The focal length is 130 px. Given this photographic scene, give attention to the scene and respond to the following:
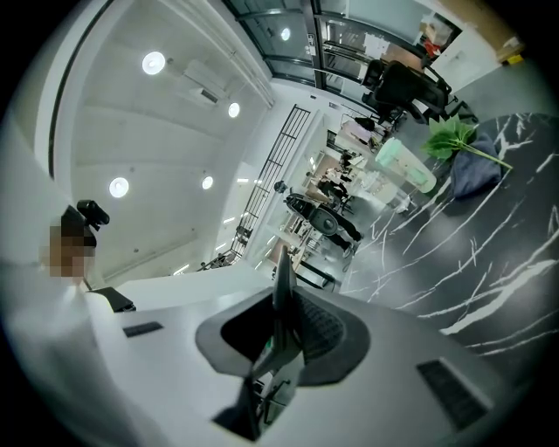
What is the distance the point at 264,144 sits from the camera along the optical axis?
487.3 centimetres

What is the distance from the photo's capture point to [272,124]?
4.57 metres

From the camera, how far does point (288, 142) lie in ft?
15.22

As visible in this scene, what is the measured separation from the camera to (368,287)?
364mm

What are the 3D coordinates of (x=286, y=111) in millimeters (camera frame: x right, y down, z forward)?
(133, -4348, 4270)

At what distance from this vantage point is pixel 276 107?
4317 millimetres

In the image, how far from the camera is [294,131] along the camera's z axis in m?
4.45

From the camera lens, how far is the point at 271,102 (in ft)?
13.68

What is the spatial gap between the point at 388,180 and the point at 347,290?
0.44m

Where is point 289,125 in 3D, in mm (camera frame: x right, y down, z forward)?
(266, -3751, 4425)

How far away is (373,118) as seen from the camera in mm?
2640

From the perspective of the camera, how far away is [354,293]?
41.2 centimetres

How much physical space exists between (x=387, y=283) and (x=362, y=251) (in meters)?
0.24

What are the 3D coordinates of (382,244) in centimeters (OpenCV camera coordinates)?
(36.6, 8.4, 41.5)

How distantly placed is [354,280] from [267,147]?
5.54 m
